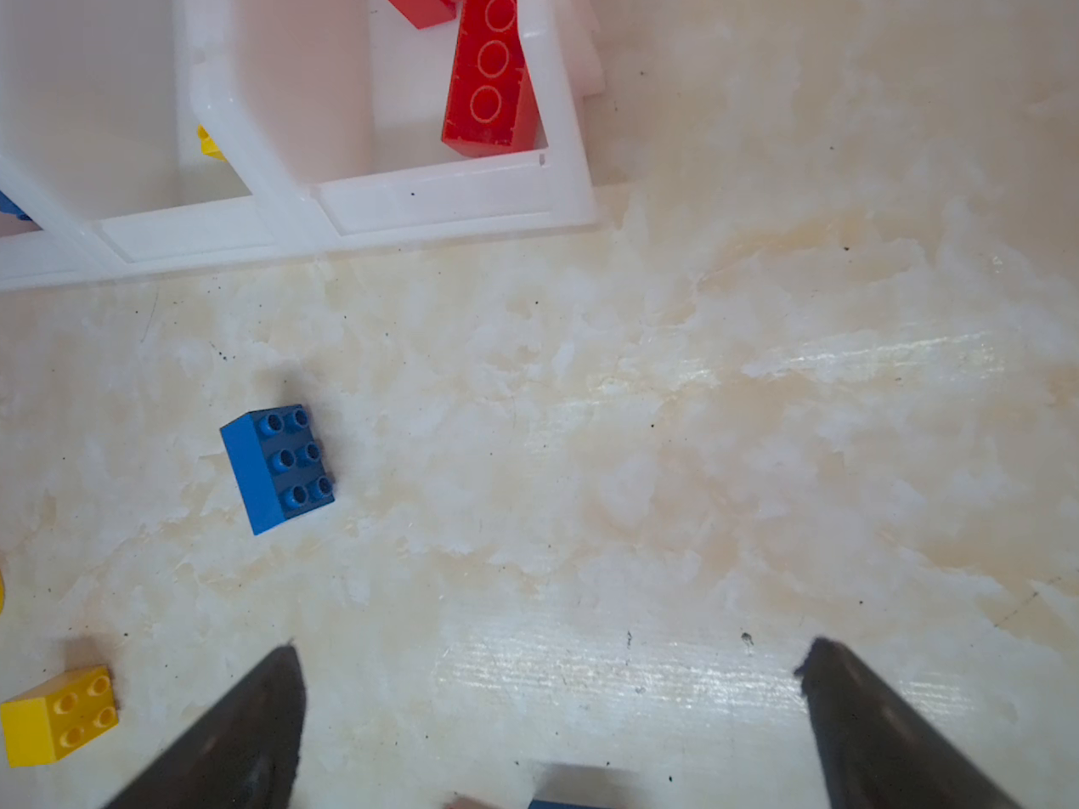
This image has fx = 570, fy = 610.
Which is at a greater distance from the camera, the blue lego near <271, 446> or the red lego near <492, 121>?
the blue lego
What's the grasp width for the yellow brick near <62, 715>? [m]
0.036 metres
